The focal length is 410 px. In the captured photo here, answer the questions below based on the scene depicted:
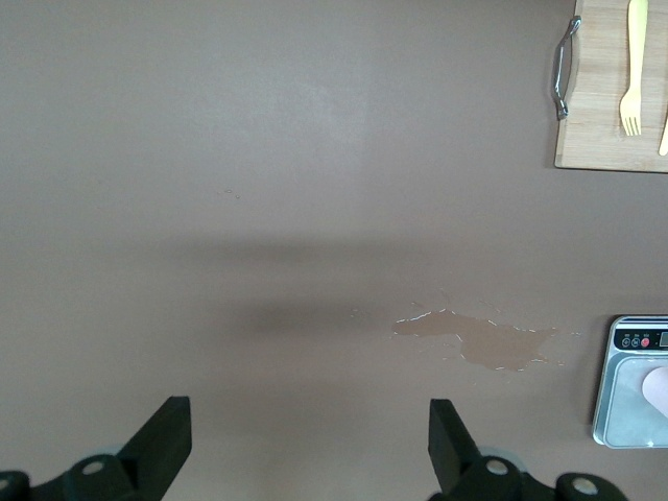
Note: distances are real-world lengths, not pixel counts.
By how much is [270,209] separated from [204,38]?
0.209 meters

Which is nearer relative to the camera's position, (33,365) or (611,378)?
(33,365)

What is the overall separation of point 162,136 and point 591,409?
71.4 cm

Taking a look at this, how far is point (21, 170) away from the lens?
0.472m

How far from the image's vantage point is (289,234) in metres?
0.515

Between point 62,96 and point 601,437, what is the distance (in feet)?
2.765

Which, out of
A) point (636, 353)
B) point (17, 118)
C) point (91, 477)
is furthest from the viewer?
point (636, 353)

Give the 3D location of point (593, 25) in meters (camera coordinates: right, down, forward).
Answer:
(0.312, -0.280, 0.489)

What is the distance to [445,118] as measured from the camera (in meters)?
0.501

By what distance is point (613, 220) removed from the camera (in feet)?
1.800

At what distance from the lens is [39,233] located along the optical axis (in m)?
0.488

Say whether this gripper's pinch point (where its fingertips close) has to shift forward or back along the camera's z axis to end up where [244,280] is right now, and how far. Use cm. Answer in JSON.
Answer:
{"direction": "forward", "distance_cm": 35.8}

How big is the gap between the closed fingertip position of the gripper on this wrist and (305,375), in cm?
40.7

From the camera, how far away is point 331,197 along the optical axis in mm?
510

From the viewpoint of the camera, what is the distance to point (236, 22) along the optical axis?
0.459m

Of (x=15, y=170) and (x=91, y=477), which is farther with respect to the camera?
(x=15, y=170)

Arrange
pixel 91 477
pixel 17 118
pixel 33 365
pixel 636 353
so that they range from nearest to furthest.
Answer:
1. pixel 91 477
2. pixel 17 118
3. pixel 33 365
4. pixel 636 353

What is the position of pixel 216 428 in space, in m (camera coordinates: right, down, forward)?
(-0.169, 0.242, 0.562)

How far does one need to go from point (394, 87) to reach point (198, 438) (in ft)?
1.759

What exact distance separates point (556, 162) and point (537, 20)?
0.173 meters

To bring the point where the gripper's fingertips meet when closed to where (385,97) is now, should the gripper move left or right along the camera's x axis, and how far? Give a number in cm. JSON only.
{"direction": "right", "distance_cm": 6.9}

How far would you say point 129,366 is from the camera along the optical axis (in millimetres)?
533

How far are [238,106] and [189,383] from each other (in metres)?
0.365

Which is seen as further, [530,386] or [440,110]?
[530,386]

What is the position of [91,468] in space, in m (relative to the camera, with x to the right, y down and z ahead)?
(-0.063, 0.054, 0.102)

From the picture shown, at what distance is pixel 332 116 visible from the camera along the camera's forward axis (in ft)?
1.605

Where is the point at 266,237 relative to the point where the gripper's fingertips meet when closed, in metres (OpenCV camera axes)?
(-0.079, -0.085, 0.349)
